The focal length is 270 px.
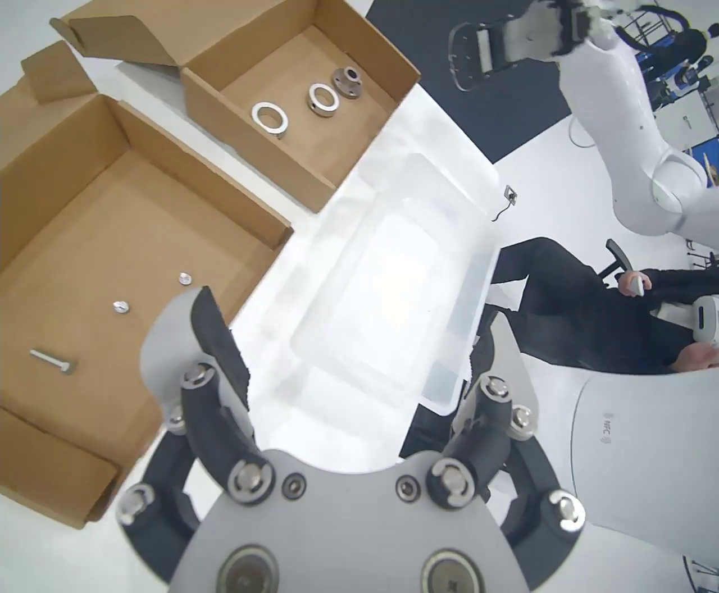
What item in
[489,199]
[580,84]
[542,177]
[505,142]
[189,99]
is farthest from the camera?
[542,177]

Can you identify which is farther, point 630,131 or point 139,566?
point 630,131

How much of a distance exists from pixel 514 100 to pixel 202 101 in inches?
42.14

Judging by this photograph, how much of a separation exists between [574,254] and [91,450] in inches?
116.92

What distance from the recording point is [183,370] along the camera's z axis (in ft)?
0.27

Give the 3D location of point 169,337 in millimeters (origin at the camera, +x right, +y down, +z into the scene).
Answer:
(-59, 12, 86)

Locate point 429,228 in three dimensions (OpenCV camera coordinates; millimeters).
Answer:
(144, -131, 484)

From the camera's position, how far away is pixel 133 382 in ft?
0.86

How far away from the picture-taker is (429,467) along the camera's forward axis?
6.3cm

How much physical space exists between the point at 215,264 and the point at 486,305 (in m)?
1.17

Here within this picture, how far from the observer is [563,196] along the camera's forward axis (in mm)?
2297

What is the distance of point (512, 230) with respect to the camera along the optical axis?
6.014ft

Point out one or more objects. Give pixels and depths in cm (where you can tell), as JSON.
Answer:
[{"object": "bolt", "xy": [53, 360]}, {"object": "flanged hub", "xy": [346, 77], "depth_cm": 43.0}]

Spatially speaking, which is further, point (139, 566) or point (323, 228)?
point (323, 228)

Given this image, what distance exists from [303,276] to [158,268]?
6.53 inches

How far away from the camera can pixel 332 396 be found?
0.35 m

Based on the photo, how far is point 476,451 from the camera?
0.227 feet

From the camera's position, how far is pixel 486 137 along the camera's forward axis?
41.16 inches
